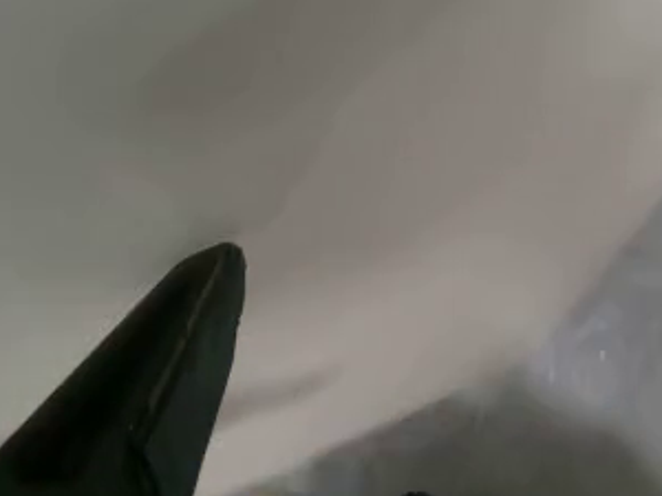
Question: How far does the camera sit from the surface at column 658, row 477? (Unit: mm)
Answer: Looks like 619 mm.

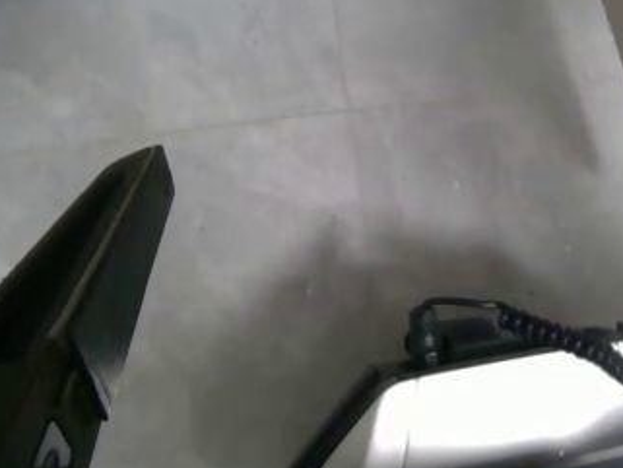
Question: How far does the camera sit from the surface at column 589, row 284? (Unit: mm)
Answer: Looks like 740 mm.

